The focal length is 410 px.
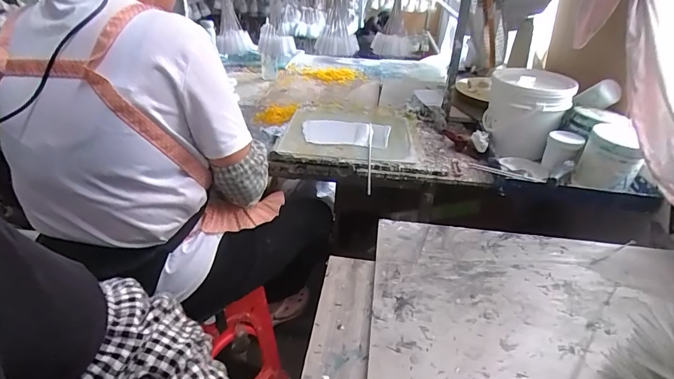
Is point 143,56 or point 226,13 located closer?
point 143,56

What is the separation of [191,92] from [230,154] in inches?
4.50

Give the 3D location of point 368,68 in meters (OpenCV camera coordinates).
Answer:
(0.128, -0.486, 1.648)

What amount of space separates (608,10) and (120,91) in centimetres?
92.9

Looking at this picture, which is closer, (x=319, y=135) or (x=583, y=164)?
(x=583, y=164)

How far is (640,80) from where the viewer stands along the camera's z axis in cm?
74.5

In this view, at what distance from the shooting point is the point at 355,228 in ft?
4.129

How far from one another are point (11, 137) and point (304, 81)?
99.8cm

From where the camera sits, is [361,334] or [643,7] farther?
[643,7]

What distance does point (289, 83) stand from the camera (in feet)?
4.702

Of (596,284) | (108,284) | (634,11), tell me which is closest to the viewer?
(108,284)

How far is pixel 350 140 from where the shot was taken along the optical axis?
3.323 feet

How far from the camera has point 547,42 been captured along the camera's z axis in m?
1.352

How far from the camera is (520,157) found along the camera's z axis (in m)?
1.003

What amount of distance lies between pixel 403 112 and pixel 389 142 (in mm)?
180

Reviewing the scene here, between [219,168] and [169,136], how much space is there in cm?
11.1

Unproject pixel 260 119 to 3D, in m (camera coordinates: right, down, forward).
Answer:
(-0.219, -0.200, 1.165)

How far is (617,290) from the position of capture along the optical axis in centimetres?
61.6

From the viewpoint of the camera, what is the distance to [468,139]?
101.9 centimetres

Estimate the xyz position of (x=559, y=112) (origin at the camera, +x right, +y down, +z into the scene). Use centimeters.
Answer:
(49.7, -17.2, 91.5)

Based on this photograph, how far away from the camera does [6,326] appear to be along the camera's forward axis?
23.5 cm

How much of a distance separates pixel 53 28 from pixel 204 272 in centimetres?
42.1

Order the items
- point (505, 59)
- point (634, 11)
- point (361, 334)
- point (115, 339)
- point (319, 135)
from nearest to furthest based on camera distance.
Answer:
point (115, 339) < point (361, 334) < point (634, 11) < point (319, 135) < point (505, 59)
